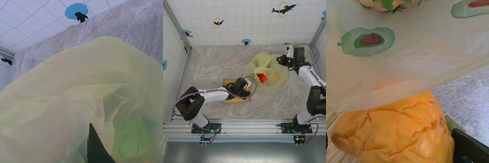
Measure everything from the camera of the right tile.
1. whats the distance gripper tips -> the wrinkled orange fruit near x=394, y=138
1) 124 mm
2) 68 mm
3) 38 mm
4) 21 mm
3)
